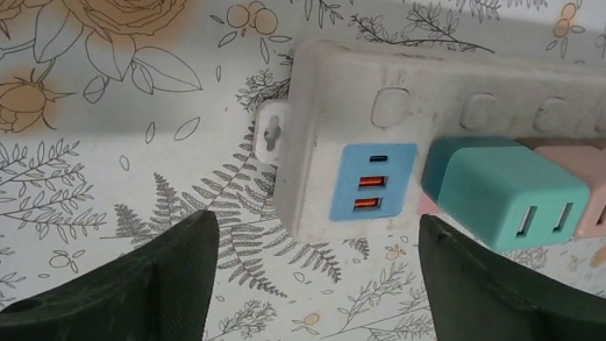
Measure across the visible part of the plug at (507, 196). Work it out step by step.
Real size ≈ 5.9 cm
Opposite edges: (429, 153), (572, 233)
Apparent size = √((572 − 429)² + (233 − 153)²) = 164 px
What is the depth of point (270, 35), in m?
0.171
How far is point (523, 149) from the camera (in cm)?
18.1
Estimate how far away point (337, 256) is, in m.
0.235
